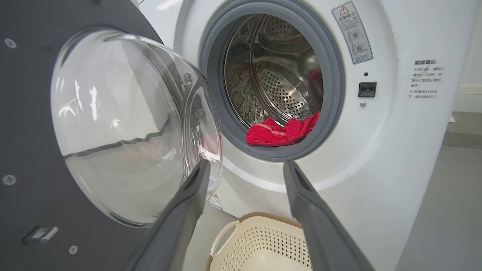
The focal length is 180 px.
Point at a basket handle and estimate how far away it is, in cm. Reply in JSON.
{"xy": [235, 223], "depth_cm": 47.5}
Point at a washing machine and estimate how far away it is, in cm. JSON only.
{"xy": [355, 60], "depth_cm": 26.0}
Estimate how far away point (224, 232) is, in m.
0.442
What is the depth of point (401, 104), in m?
0.237
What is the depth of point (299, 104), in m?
0.694
